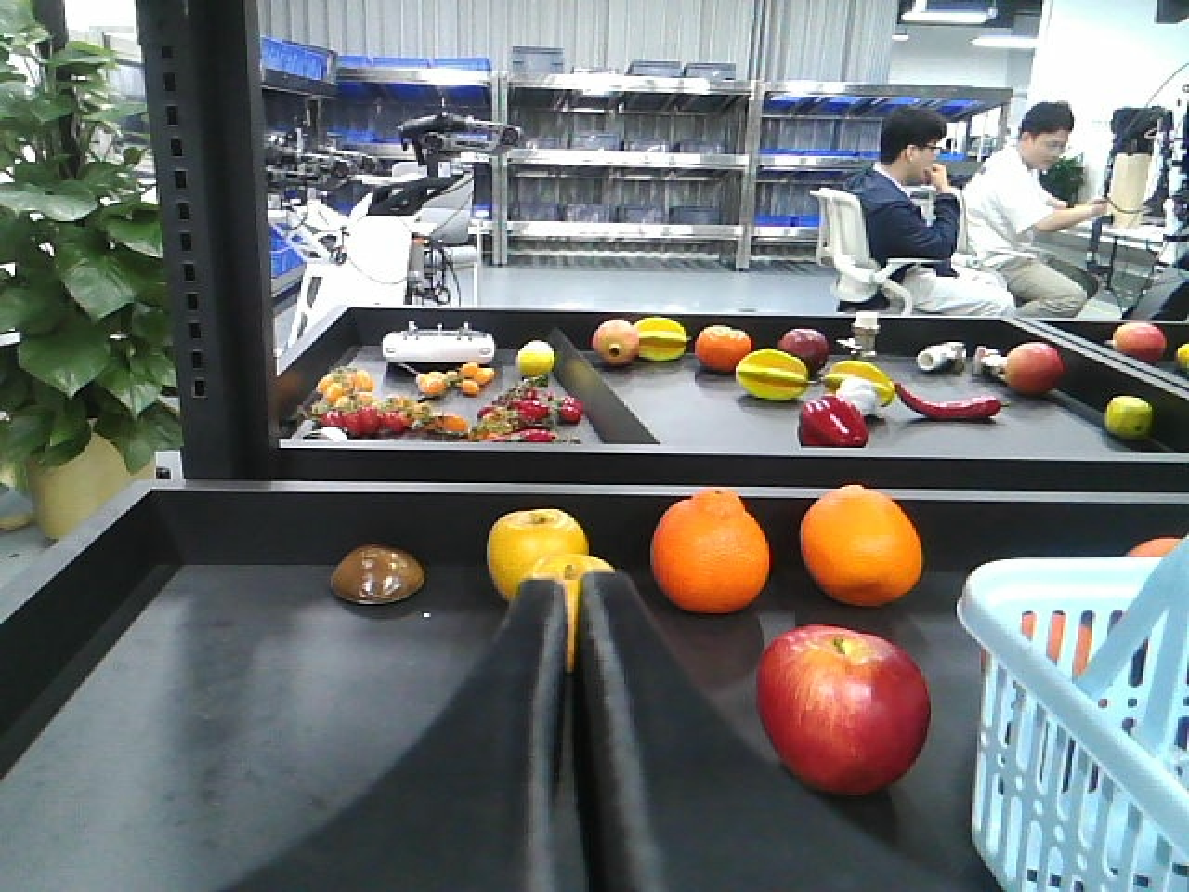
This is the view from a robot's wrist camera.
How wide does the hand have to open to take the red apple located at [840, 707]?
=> about 9.6 cm
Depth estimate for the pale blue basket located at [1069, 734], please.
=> about 38.2 cm
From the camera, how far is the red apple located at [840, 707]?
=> about 51.4 cm
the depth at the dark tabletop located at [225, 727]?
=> about 58.0 cm
